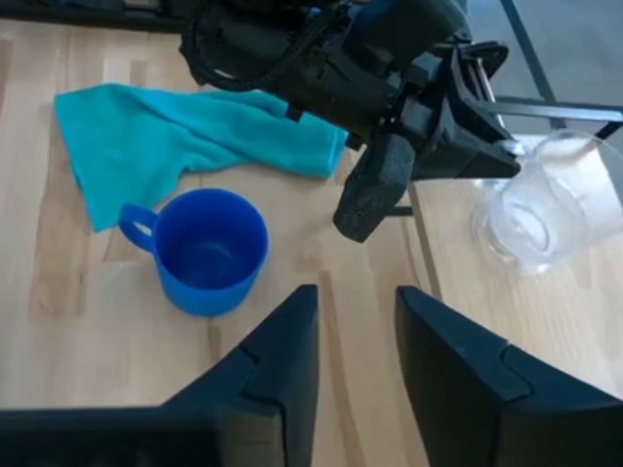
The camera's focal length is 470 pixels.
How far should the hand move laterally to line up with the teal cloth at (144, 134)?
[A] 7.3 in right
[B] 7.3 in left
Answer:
[B] 7.3 in left
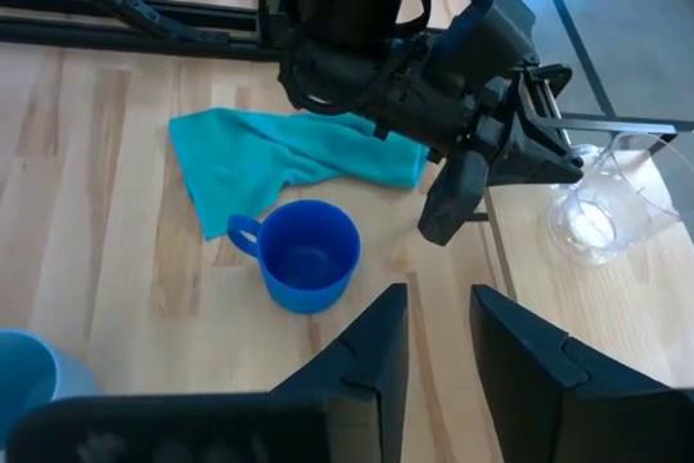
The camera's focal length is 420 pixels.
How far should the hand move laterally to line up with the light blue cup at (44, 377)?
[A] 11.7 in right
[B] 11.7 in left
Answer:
[B] 11.7 in left
